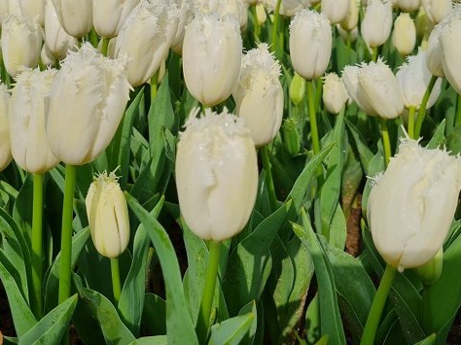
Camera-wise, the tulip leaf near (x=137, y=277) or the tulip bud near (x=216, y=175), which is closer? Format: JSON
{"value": "tulip bud"}
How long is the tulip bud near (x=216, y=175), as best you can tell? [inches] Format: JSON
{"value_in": 3.5}
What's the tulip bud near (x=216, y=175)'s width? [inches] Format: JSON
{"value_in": 2.2}
